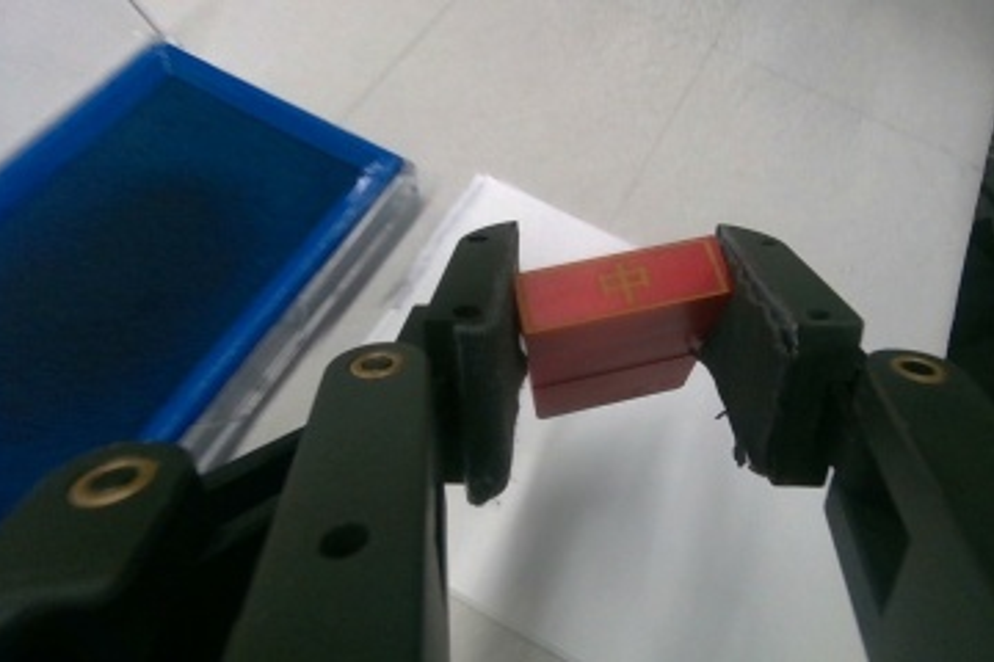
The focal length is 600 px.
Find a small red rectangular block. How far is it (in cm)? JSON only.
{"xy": [619, 321], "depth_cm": 8.2}
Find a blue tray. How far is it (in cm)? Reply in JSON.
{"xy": [142, 235], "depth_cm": 15.0}
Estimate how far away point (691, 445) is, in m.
0.157
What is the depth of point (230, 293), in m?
0.146
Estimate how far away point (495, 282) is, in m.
0.080
